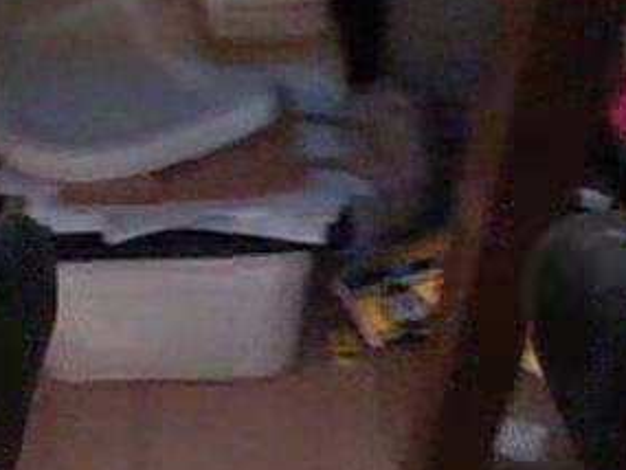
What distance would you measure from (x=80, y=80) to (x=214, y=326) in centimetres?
28.5

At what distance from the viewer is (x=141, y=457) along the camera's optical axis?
885mm

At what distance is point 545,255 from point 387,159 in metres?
0.832

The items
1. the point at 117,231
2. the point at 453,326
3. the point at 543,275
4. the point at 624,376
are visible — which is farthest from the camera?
the point at 117,231

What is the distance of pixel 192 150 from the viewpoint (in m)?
0.853

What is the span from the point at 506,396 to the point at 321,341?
302 mm

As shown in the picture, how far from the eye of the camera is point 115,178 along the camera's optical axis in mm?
834

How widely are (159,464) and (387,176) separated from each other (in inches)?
14.50

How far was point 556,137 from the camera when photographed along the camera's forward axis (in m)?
0.555

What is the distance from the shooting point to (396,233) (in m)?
0.969

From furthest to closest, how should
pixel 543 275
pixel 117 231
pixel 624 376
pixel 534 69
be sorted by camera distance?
pixel 117 231 → pixel 534 69 → pixel 543 275 → pixel 624 376

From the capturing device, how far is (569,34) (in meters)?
0.508

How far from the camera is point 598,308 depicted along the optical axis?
88mm

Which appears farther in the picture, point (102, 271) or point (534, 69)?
point (102, 271)

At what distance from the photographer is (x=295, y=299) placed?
0.899 m

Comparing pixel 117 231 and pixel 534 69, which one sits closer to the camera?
pixel 534 69

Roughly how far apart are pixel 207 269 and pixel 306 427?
0.203m

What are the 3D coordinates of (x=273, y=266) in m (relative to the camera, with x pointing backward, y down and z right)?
(-0.857, 0.031, -0.039)

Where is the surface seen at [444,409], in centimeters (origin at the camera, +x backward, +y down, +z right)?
(-73.7, 14.1, 10.5)

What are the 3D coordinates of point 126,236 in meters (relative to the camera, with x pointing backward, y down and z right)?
(-0.819, 0.001, -0.173)

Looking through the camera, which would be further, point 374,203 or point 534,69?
point 374,203

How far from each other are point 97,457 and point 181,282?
0.199 meters

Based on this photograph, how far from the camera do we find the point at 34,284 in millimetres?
94
